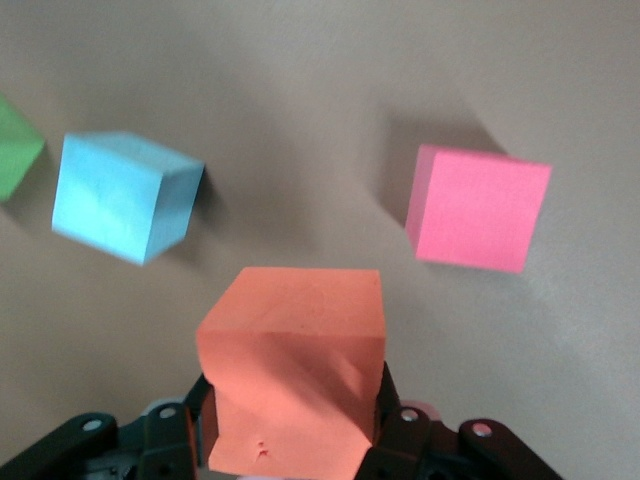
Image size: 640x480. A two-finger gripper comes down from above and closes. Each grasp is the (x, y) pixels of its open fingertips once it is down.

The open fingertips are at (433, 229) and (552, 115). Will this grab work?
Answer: No

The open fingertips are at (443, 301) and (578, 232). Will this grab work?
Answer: No

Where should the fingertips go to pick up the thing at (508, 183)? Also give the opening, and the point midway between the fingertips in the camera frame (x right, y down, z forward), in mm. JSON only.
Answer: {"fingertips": [[411, 252], [533, 153]], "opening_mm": 90, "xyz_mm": [88, -23, 234]}

